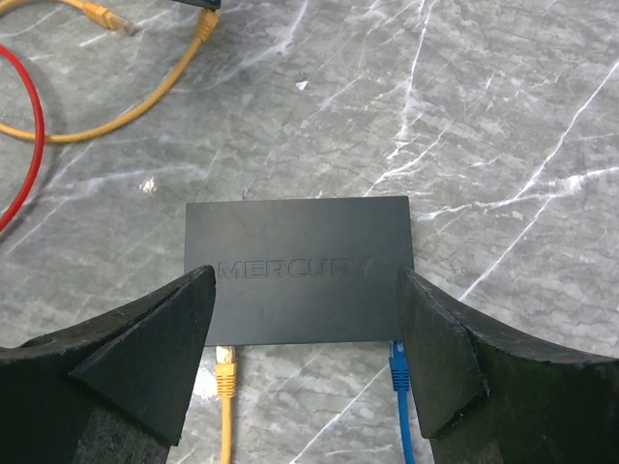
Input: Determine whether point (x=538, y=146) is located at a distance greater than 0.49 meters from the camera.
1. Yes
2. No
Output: 2. No
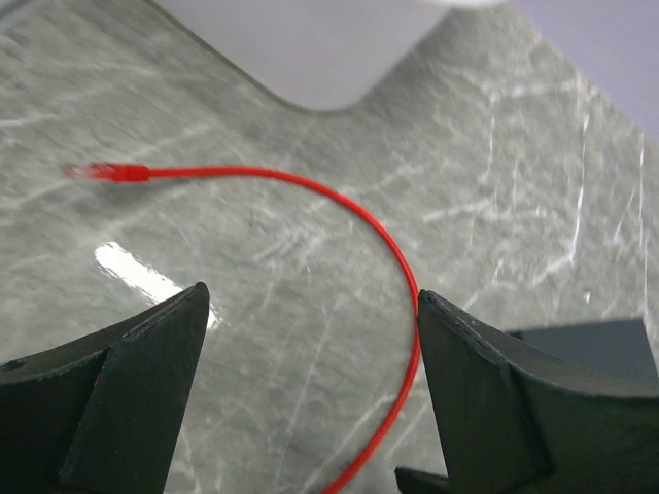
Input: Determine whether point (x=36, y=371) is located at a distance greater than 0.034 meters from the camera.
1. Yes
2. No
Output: 1. Yes
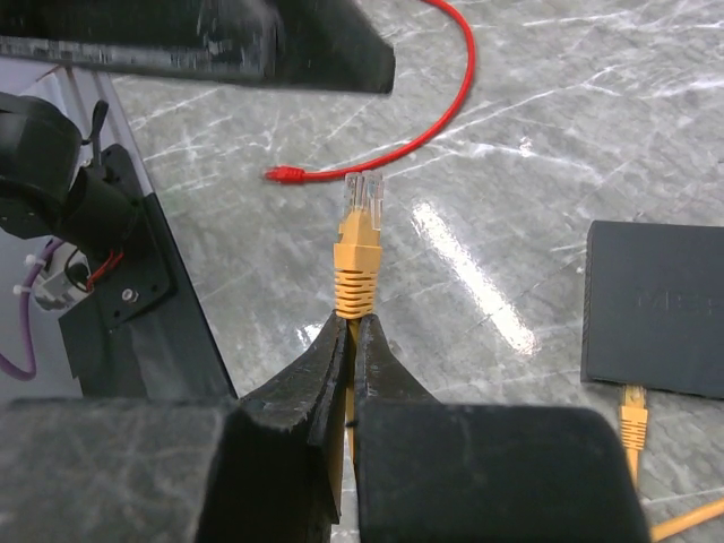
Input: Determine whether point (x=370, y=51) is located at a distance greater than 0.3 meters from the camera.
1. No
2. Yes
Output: 1. No
